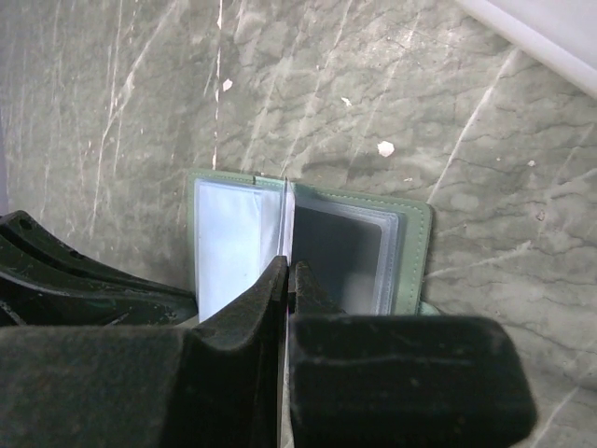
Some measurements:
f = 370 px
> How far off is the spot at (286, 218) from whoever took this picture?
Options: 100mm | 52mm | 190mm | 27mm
190mm
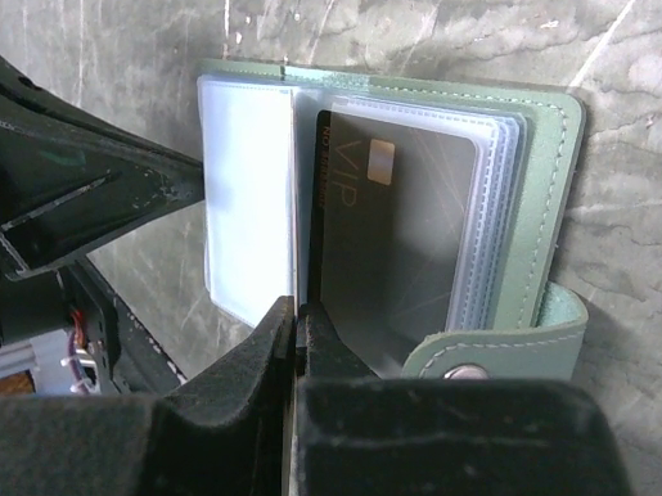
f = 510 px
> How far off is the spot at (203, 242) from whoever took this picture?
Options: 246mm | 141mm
246mm
